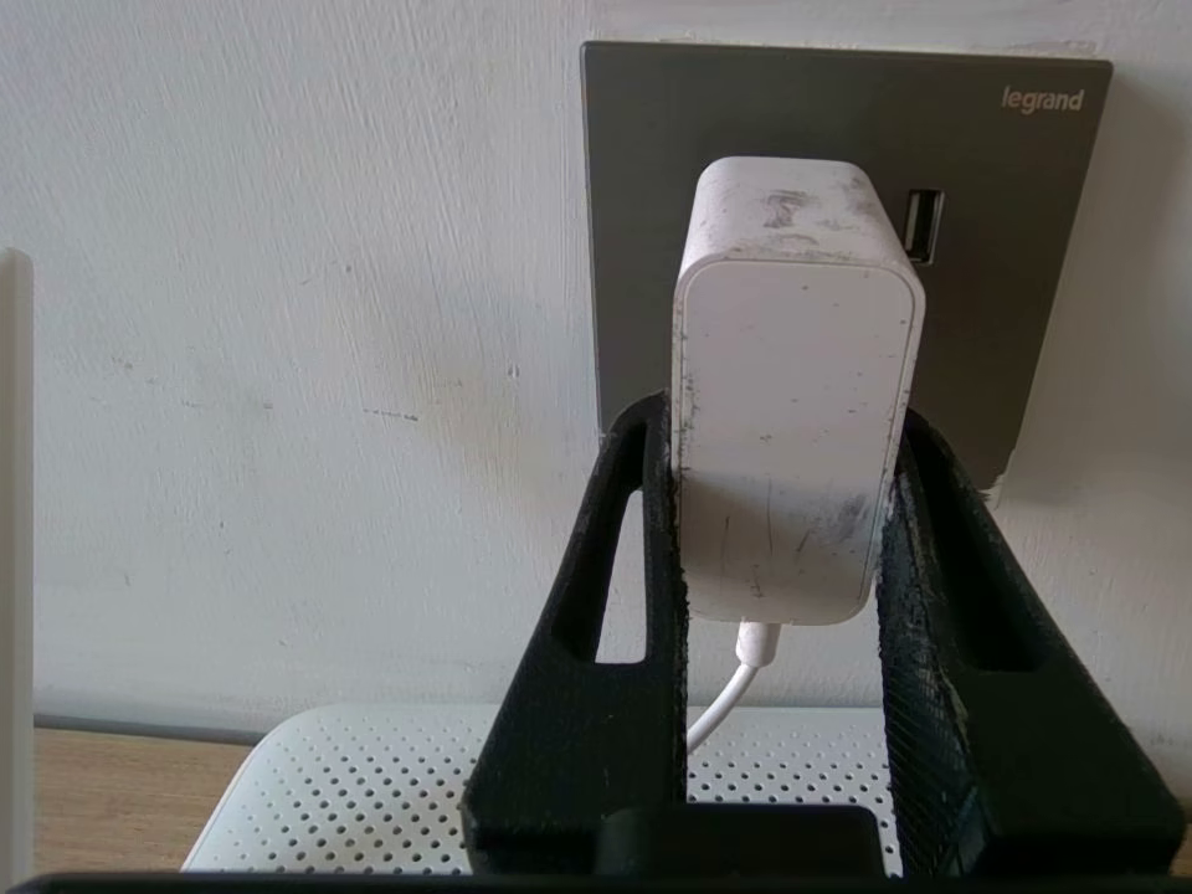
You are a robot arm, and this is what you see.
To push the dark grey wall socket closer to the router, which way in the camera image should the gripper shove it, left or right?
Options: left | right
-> left
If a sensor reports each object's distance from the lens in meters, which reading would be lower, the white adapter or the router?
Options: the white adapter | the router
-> the white adapter
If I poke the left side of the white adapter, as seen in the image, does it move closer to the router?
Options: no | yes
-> no
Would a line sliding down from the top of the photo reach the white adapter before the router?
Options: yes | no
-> yes
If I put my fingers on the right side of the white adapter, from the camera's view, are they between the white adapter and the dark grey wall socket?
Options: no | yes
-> yes
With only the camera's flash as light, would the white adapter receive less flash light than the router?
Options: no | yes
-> no
